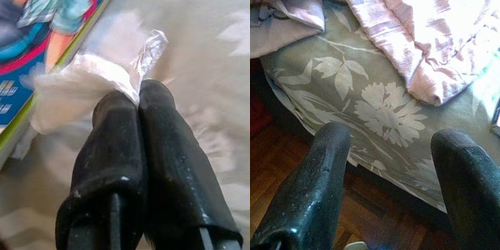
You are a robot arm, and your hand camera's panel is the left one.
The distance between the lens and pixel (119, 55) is 5.8 inches.
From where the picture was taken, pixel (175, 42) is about 6.0 inches away.
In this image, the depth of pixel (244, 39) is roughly 6.1 inches.
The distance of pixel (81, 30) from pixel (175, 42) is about 2.3 inches.
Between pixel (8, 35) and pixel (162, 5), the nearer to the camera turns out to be pixel (8, 35).
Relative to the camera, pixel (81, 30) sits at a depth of 5.4 inches.
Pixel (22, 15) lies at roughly 5.2 inches from the camera.
